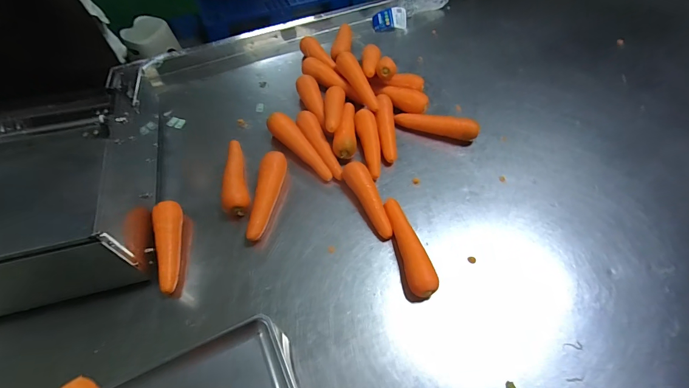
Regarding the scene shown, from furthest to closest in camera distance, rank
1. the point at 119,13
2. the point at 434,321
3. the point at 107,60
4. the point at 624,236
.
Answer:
the point at 119,13 > the point at 107,60 > the point at 624,236 > the point at 434,321

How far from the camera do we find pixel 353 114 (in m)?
0.724

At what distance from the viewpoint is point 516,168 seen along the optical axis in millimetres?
666

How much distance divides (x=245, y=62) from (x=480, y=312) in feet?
2.631

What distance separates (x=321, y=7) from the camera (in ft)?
7.190

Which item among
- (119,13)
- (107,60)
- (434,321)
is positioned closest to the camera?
(434,321)

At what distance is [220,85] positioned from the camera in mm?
825

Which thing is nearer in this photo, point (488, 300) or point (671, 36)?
point (488, 300)

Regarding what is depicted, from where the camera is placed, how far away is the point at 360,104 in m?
0.755

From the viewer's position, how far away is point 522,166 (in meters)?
0.667

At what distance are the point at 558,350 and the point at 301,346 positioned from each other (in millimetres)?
374

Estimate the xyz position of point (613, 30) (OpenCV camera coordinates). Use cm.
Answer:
(75.0, -45.5, 94.4)

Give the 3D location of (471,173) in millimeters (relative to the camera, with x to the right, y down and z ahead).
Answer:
(250, -41, 668)

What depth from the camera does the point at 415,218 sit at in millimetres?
613

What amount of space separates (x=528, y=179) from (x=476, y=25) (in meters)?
0.529

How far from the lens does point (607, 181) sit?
640mm

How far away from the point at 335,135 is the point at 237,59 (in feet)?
1.318

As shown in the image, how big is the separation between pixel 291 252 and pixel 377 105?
0.352 metres

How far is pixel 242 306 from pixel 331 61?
1.896 ft

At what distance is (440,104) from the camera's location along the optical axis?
0.770 meters

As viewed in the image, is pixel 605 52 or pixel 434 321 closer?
pixel 434 321

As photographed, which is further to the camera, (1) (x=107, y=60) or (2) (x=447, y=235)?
(1) (x=107, y=60)

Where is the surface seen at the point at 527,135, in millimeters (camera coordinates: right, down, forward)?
(383, -123, 709)
